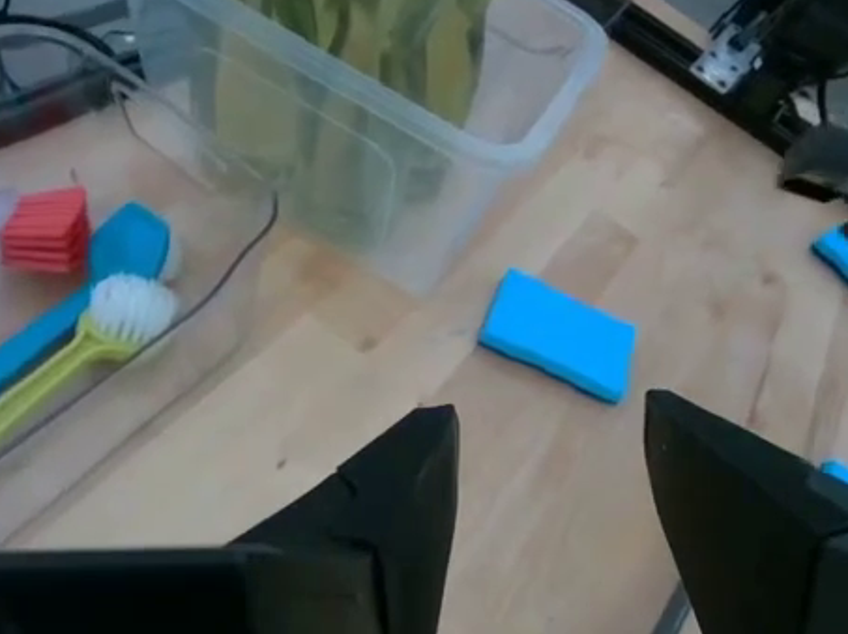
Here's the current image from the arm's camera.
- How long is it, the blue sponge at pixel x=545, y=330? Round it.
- 0.10m, roughly.
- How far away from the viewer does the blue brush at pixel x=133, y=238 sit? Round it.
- Roughly 0.32m from the viewpoint.
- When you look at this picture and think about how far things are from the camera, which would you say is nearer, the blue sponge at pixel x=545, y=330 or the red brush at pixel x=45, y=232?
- The red brush, by the look of it.
